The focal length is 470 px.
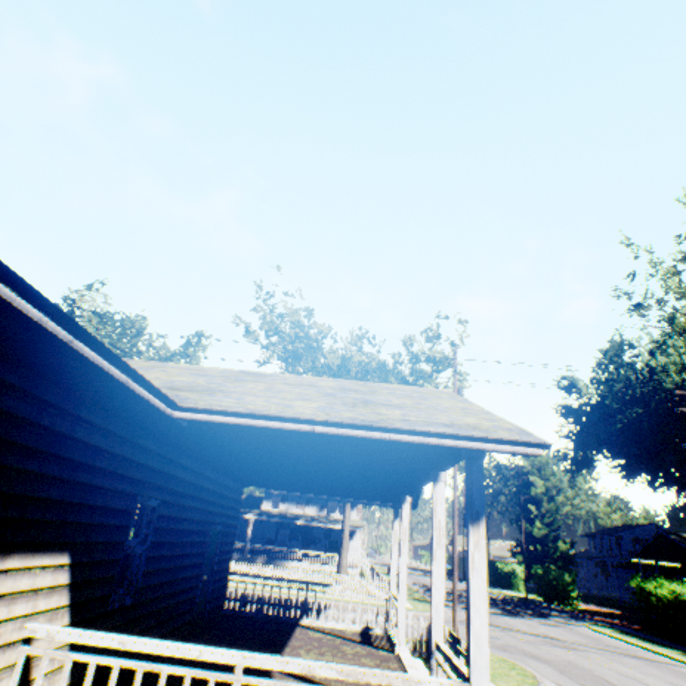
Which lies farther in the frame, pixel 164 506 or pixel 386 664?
pixel 386 664

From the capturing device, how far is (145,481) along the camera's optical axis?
802cm

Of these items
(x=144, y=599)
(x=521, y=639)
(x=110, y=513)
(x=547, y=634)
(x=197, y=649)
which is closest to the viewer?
(x=197, y=649)

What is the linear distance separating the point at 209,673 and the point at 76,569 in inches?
91.9

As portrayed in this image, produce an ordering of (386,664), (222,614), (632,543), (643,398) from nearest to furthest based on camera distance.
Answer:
(386,664)
(222,614)
(643,398)
(632,543)

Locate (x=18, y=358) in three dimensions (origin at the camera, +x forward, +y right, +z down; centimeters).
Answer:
(449, -311, 15)

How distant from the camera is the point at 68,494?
5.86 m

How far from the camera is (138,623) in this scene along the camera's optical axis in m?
8.38

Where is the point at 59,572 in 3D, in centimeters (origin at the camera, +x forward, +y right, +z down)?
(588, -344, 278)

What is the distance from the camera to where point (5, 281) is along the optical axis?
9.09 feet

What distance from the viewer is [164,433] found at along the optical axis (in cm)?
770

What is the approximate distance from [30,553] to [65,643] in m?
1.77

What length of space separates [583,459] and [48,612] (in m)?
85.3

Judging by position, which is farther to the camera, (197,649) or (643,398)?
(643,398)

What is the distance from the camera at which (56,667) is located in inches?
239

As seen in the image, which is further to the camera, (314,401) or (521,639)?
(521,639)

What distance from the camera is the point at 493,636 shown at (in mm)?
22776

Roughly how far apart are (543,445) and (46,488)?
5.62 m

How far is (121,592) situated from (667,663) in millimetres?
22590

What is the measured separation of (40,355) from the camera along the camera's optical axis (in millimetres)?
4324

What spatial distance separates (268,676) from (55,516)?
5233 millimetres

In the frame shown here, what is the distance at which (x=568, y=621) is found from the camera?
107 feet

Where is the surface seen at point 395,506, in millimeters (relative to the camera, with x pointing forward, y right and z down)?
(15227, 1623, 5105)
